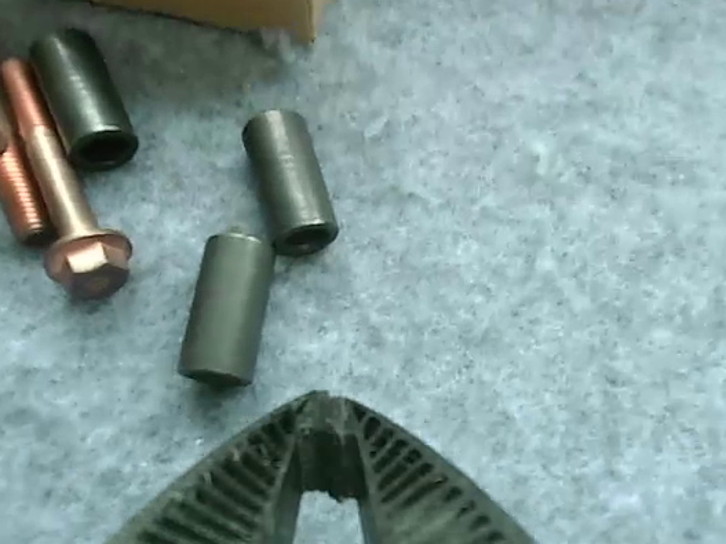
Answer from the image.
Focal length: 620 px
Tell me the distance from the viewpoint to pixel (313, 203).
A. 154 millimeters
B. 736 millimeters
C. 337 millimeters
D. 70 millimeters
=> A
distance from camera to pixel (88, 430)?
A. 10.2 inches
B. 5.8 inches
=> B
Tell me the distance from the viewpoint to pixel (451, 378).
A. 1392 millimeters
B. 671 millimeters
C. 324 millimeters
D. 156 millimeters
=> D
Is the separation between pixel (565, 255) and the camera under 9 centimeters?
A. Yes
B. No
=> B
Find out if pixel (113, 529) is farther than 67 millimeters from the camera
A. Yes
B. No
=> A
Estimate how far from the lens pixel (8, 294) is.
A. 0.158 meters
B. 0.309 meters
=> A
